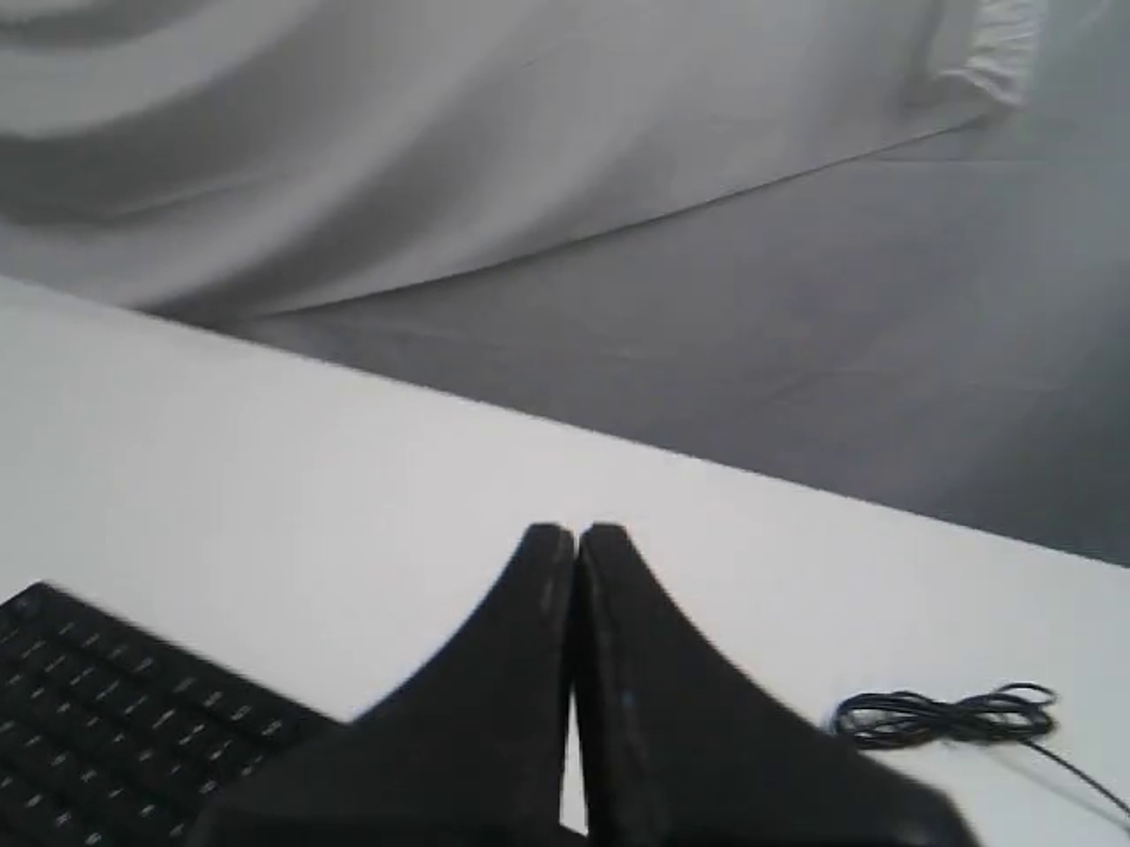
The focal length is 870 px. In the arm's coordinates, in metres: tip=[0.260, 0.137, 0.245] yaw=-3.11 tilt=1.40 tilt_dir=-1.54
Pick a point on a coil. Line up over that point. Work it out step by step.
Coil: at (943, 713)
Where the gripper would land: below the image
Offset right in the image: about 0.204 m
Offset up in the image: about 0.222 m
Image right, in the arm's axes = (cos(yaw), sin(yaw)) = (cos(-3.11), sin(-3.11)) = (-1.000, -0.032)
Image up, in the arm's axes = (-sin(yaw), cos(yaw)) = (0.032, -1.000)
Move = offset right * image right + offset up * image up = 0.204 * (-1.000, -0.032) + 0.222 * (0.032, -1.000) = (-0.197, -0.229) m
Goal = tip + move = (0.260, 0.137) + (-0.197, -0.229) = (0.063, -0.092) m
Length of the move = sqrt((-0.197)^2 + (-0.229)^2) = 0.302 m
Lined up before the move (within 0.02 m)? 0.302 >= 0.02, so no
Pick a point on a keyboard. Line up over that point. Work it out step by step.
Keyboard: at (106, 724)
Where the gripper would land: below the image
Offset right in the image: about -0.209 m
Offset up in the image: about 0.190 m
Image right, in the arm's axes = (cos(yaw), sin(yaw)) = (cos(-3.11), sin(-3.11)) = (-1.000, -0.032)
Image up, in the arm's axes = (-sin(yaw), cos(yaw)) = (0.032, -1.000)
Move = offset right * image right + offset up * image up = -0.209 * (-1.000, -0.032) + 0.190 * (0.032, -1.000) = (0.215, -0.183) m
Goal = tip + move = (0.260, 0.137) + (0.215, -0.183) = (0.475, -0.046) m
Length of the move = sqrt(0.215^2 + (-0.183)^2) = 0.282 m
Lined up before the move (within 0.02 m)? 0.282 >= 0.02, so no
